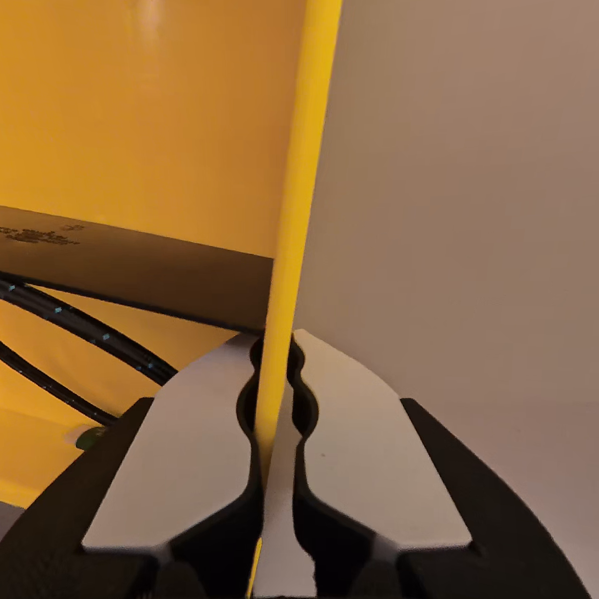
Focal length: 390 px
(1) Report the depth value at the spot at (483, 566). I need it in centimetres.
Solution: about 5.7 centimetres
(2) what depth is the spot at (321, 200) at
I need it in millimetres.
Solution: about 169 millimetres
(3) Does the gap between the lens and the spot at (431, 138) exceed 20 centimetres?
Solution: nope
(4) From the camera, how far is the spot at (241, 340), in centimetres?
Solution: about 11.8 centimetres
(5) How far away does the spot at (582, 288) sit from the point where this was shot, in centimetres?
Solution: about 16.2 centimetres
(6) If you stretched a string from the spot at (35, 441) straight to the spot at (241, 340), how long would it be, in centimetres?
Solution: about 17.6 centimetres
